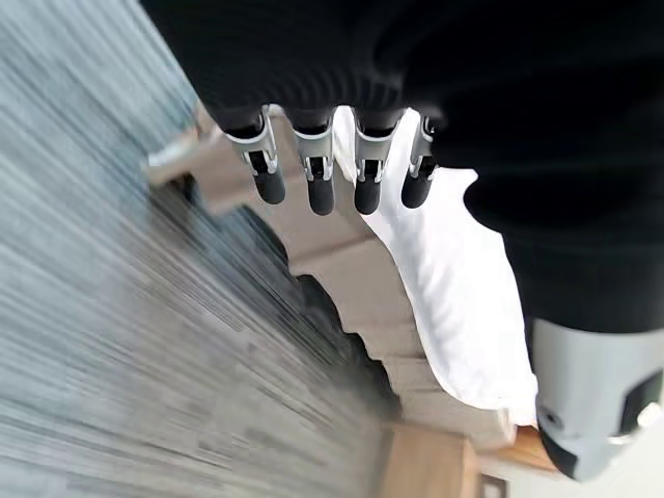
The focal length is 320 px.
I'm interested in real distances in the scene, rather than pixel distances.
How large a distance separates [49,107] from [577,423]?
0.77 m

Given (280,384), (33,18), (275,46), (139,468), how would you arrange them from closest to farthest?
(275,46) < (33,18) < (139,468) < (280,384)

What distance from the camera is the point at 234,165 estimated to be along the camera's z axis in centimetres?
60.7

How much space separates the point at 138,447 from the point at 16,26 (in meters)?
0.77

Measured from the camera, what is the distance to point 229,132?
4.40 inches

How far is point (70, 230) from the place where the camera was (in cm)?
55.6

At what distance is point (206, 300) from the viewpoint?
2.603ft

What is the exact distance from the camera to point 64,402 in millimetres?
547

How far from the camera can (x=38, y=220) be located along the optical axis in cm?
52.0

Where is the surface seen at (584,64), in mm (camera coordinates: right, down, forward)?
(37, -31, 49)

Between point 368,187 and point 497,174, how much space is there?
0.314 feet

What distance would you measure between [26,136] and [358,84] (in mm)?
677

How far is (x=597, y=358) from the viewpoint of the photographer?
0.363ft

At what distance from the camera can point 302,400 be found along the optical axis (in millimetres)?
1089

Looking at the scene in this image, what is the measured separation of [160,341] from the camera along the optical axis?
69.8 cm

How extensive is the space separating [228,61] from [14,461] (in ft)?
2.35

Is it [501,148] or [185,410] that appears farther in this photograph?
[185,410]

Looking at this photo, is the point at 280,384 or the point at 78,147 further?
the point at 280,384

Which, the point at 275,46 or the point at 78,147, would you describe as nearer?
the point at 275,46

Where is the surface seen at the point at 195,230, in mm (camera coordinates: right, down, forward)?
(-336, -86, 762)

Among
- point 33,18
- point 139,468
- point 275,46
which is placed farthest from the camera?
point 139,468

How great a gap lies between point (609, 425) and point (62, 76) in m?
0.80

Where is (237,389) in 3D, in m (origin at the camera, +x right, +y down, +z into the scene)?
(-0.275, 0.328, 0.876)
